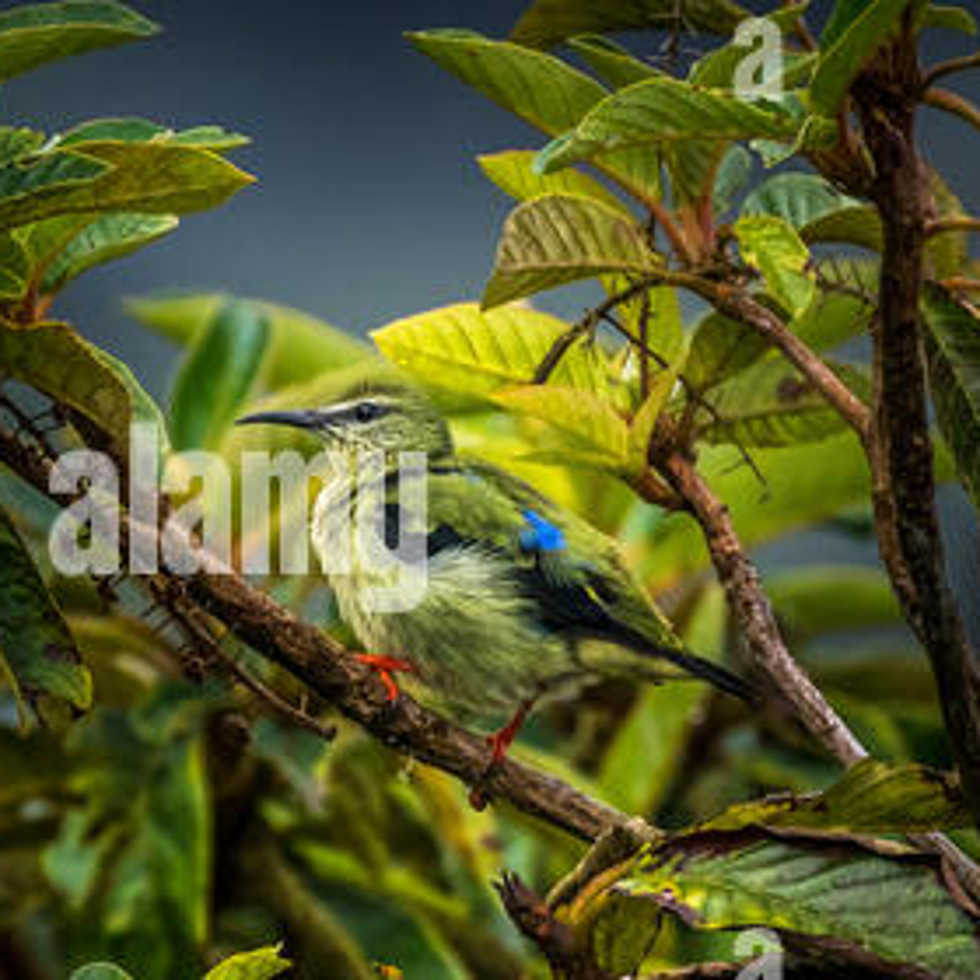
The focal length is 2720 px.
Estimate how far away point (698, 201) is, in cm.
58.3
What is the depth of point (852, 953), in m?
0.521
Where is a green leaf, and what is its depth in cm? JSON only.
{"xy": [813, 897], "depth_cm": 52.7}
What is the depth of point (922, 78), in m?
0.503
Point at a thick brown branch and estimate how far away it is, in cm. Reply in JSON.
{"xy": [320, 656], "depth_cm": 51.8}
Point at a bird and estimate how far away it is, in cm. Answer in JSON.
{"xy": [474, 572], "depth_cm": 56.9}
